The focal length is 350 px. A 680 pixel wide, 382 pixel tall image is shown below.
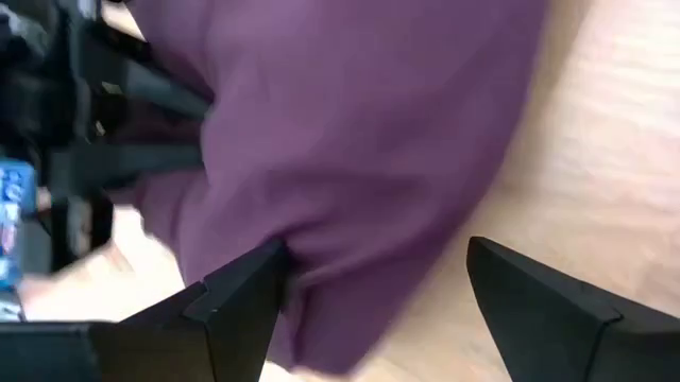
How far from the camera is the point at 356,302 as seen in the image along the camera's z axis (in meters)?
0.124

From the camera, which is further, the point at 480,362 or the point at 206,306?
the point at 480,362

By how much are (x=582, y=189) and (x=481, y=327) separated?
2.38 inches

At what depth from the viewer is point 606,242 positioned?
0.356 feet

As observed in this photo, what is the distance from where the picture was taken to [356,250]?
0.118 metres

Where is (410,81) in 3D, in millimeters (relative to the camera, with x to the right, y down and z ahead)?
(24, -39, 117)

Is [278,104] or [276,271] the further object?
[278,104]

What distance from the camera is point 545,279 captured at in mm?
75

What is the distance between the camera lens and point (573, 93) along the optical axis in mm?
118

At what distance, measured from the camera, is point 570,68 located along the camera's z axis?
11.9cm

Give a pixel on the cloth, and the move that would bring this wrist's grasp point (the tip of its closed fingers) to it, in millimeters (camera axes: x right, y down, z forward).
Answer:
[361, 138], offset (-4, -38, 9)

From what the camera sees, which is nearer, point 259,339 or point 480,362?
point 259,339

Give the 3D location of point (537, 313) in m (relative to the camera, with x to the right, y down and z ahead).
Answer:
(0.042, 0.025, 0.073)

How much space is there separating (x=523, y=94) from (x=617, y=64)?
0.098ft

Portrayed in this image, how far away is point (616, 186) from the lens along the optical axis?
0.108 m

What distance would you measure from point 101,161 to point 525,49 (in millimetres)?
193

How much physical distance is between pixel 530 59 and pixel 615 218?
0.059 metres

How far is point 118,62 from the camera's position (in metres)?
0.164
